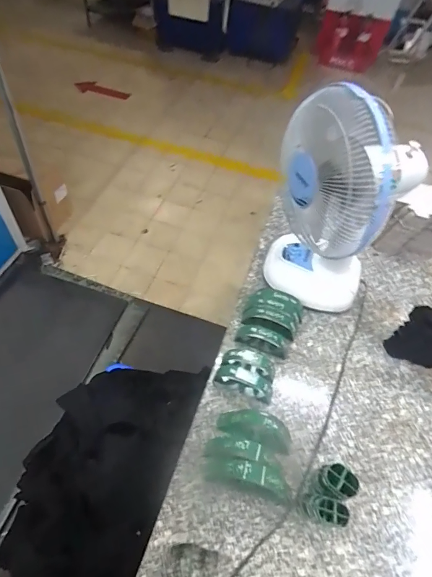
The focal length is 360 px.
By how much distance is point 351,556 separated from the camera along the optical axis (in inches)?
27.65

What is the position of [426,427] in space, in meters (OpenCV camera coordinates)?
(0.488, 0.325, 0.869)

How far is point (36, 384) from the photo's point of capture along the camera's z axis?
1668mm

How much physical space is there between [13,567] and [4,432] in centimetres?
82.1

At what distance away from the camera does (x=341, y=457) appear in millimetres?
804

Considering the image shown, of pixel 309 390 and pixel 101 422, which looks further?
pixel 101 422

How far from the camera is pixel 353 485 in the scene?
68.9 centimetres

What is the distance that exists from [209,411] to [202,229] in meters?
1.630

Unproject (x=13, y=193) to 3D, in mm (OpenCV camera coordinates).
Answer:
(-1061, -499, 1828)

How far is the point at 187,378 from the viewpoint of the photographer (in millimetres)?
1159

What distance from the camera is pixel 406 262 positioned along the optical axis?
3.805ft

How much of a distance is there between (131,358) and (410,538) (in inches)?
46.11

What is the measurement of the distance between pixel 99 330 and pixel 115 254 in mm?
552

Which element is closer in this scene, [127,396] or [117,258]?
[127,396]

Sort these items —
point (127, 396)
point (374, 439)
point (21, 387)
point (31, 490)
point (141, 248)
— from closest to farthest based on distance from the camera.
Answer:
point (374, 439) < point (31, 490) < point (127, 396) < point (21, 387) < point (141, 248)

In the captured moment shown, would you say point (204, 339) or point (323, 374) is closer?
point (323, 374)

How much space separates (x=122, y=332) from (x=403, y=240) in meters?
1.220

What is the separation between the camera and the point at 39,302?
1.751 metres

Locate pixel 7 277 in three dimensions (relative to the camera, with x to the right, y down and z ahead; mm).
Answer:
(-1107, -59, 1853)

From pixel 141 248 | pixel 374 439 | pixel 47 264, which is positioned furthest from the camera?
pixel 141 248

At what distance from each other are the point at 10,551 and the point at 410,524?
0.937 metres

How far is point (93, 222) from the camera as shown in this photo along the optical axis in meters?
2.196

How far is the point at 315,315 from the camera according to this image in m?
1.020
